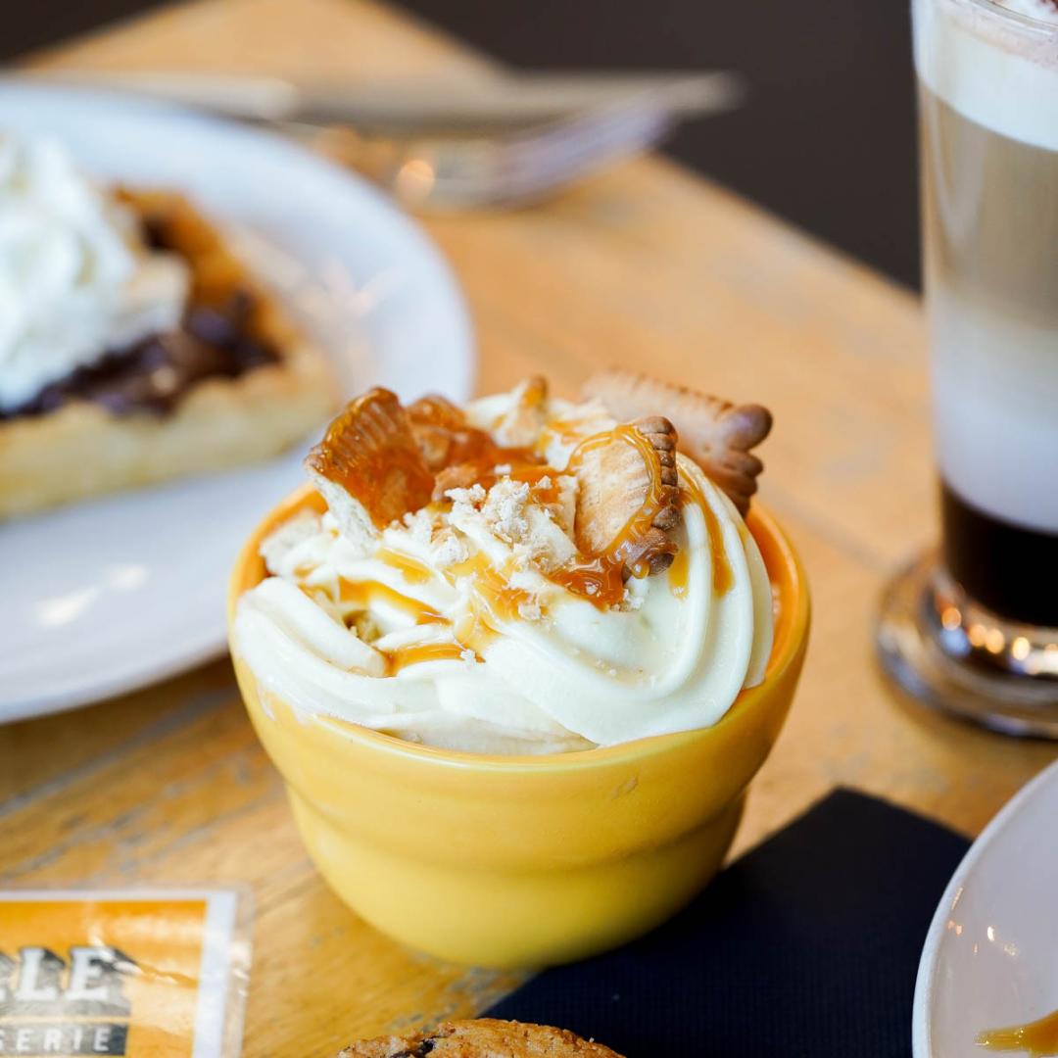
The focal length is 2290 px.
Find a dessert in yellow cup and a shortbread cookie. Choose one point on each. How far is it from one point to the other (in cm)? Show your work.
Dessert in yellow cup: at (521, 808), depth: about 36.4 cm
Shortbread cookie: at (696, 425), depth: about 39.7 cm
Offset in the image plane: about 6.9 cm
Depth offset = 39.7 - 36.4 = 3.3 cm
Straight-line distance = sqrt(offset in the image plane^2 + depth offset^2) = sqrt(6.9^2 + 3.3^2) = 7.6 cm
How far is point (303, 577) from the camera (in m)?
0.390
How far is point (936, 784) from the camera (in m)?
0.466
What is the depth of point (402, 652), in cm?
37.2
